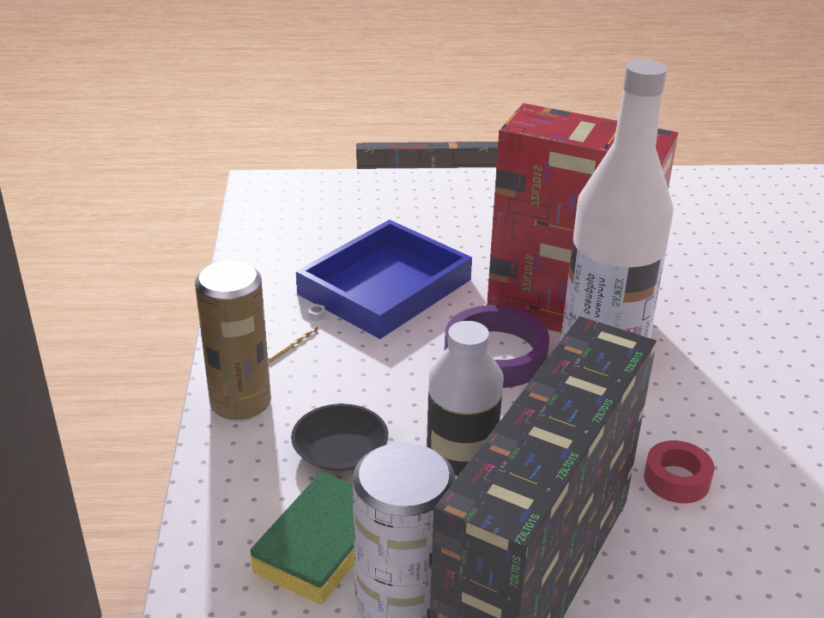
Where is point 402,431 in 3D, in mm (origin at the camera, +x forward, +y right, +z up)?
(881, -8, -104)

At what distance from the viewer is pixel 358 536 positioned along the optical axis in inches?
26.65

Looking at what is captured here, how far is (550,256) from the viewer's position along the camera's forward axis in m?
0.958

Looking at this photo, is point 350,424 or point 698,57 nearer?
point 350,424

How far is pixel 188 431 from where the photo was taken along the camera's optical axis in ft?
2.876

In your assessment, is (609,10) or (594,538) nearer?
(594,538)

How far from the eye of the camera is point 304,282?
103.1 cm

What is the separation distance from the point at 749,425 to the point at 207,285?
0.475 metres

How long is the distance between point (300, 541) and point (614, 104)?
299.1cm

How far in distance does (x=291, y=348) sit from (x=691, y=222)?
0.498 m

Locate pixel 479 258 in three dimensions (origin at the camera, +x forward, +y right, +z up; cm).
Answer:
(111.0, 7.2, 5.4)

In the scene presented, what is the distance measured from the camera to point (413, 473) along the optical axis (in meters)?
0.665

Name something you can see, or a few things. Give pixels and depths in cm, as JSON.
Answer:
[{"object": "bottle", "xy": [623, 217], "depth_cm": 79.9}, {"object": "box", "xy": [544, 482], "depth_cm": 60.7}]

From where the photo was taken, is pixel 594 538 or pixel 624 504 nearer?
pixel 594 538

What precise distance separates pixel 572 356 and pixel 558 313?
28.4cm

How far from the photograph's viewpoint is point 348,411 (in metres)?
0.881

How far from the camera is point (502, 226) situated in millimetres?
962

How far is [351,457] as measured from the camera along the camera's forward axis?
2.780ft
